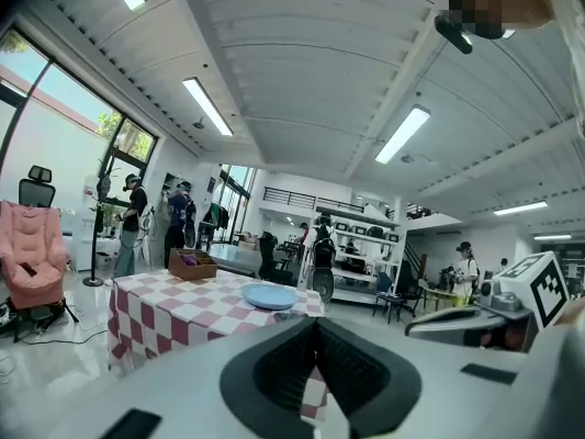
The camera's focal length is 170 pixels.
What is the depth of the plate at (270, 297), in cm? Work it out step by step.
Actual size ≈ 23.4 cm
Edges: (243, 294), (297, 300)
Apparent size = sqrt((297 - 243)^2 + (300 - 294)^2) = 54 px
Distance = focal length * actual size / apparent size = 170 * 23.4 / 54 = 73.7 cm
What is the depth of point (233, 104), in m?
1.77
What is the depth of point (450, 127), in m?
1.60
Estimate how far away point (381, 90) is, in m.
1.45
